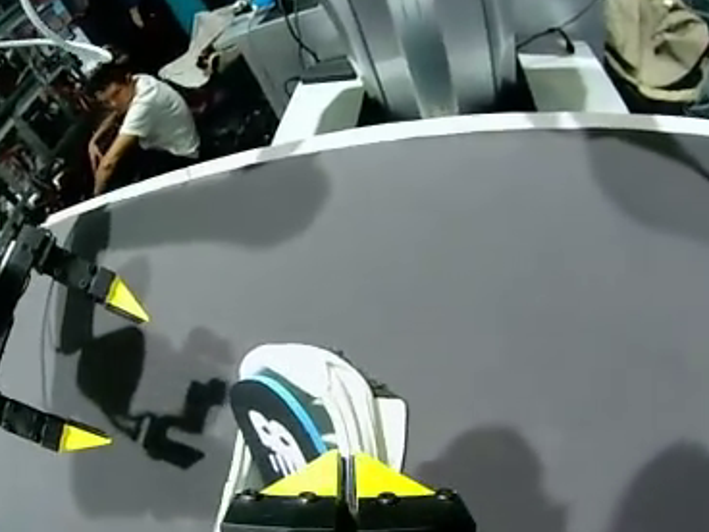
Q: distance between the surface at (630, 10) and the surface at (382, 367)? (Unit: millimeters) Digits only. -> 1436
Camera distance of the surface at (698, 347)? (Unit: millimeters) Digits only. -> 231
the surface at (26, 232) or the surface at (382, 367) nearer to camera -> surface at (26, 232)
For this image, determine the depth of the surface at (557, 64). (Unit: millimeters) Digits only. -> 827
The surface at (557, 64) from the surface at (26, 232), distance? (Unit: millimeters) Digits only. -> 1057
